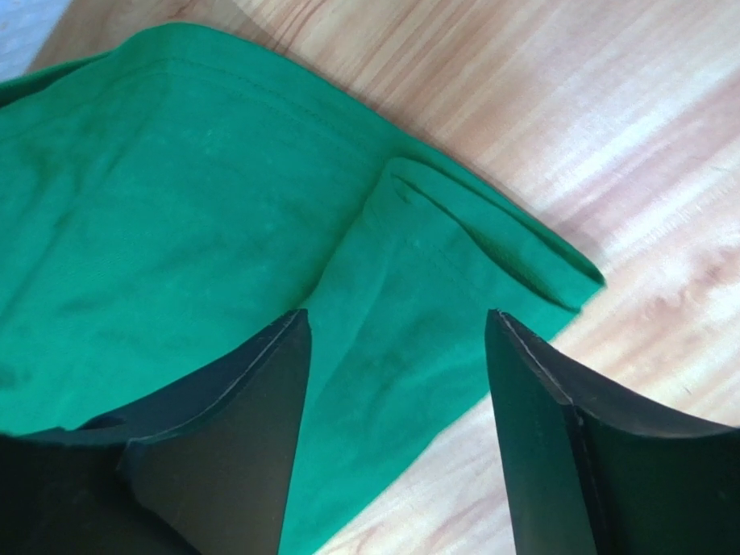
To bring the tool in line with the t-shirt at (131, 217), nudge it left.
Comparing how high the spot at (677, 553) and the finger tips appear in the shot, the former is lower.
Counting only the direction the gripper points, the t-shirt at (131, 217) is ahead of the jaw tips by 8 cm.
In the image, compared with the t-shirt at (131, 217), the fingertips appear lower.
